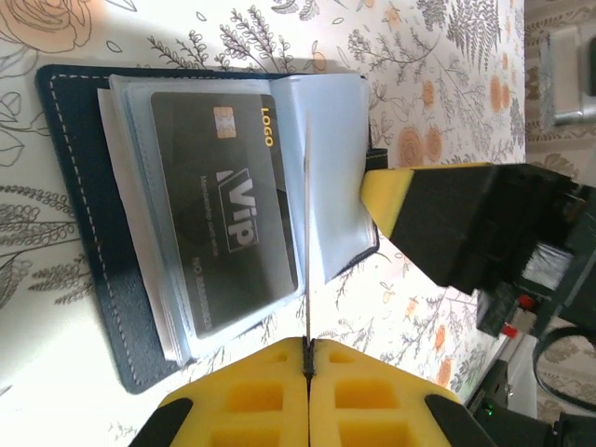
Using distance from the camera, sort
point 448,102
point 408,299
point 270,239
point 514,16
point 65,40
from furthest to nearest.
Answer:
point 514,16 > point 448,102 > point 408,299 > point 270,239 > point 65,40

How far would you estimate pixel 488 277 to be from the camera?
0.527 ft

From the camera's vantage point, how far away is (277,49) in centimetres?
16.4

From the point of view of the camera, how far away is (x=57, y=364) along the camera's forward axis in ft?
0.35

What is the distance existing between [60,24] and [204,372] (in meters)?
0.13

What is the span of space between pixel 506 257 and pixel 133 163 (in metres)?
0.15

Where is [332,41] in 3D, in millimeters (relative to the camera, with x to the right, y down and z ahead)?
(17, -98, 193)

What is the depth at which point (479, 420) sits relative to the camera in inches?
14.33

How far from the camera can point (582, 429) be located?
311 mm

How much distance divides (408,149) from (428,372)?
0.18 metres

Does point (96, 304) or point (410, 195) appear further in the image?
point (410, 195)

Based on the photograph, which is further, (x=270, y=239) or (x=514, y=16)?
(x=514, y=16)

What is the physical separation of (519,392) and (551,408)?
0.351 feet

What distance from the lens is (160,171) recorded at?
11.6 centimetres

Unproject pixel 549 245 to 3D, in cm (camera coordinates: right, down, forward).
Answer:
(9.0, 0.8, 13.0)

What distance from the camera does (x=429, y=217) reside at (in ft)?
0.54

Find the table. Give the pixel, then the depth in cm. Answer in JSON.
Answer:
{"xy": [42, 392], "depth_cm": 10.4}

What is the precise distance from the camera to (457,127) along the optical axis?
32.3 cm
